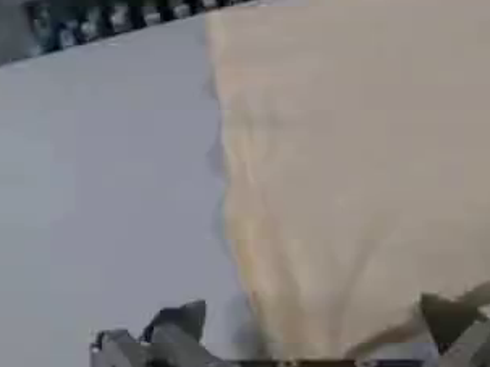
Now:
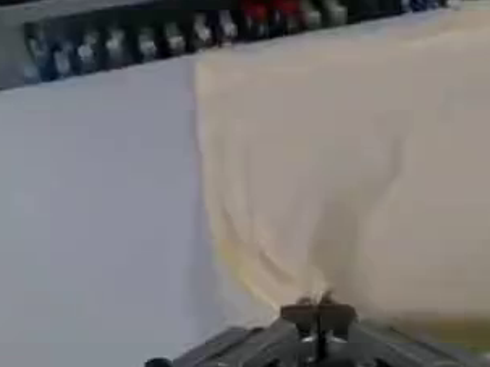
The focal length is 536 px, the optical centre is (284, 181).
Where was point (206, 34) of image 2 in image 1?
[211, 1]
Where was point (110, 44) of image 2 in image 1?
[114, 18]
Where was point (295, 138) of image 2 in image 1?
[318, 90]
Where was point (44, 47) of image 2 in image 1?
[48, 25]
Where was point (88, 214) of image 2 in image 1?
[104, 183]
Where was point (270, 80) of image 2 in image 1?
[286, 33]
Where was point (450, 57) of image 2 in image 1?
out of view
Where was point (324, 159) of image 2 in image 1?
[352, 109]
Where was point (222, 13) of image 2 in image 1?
out of view
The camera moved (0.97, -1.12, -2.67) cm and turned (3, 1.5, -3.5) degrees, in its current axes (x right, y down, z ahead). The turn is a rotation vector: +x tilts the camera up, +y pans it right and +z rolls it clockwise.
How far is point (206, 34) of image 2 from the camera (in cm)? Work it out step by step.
Match in image 1: (211, 1)
Lens distortion: small
With the camera's turn undone = (211, 1) rotated by (-3, -1.5, 3.5) degrees = (208, 27)
Disparity in y = 27 - 34 = -7 px, too small to triangulate
Depth: about 136.2 cm
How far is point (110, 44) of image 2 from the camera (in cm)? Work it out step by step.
Match in image 1: (114, 18)
Lens distortion: small
With the camera's turn undone = (114, 18) rotated by (-3, -1.5, 3.5) degrees = (110, 37)
Disparity in y = 37 - 44 = -7 px, too small to triangulate
Depth: about 133.2 cm
